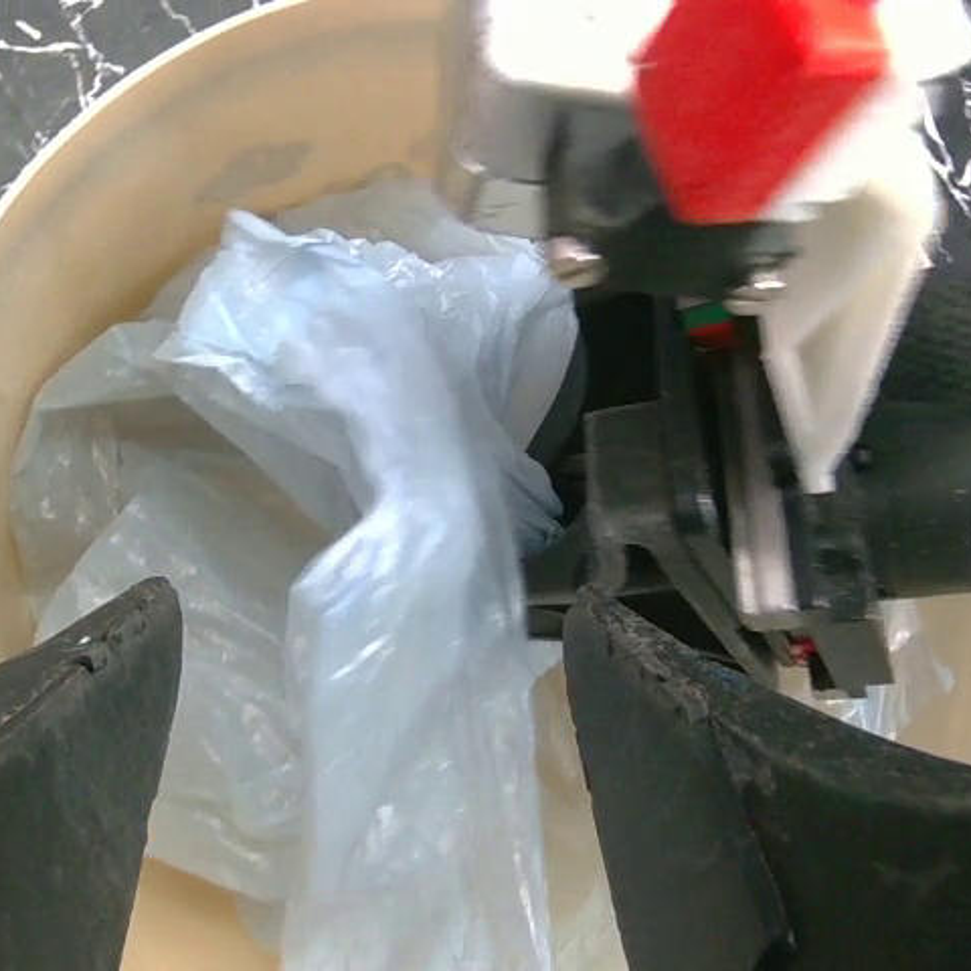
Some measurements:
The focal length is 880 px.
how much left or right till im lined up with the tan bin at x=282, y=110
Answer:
19 mm left
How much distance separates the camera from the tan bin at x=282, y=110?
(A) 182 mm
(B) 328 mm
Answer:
(A) 182 mm
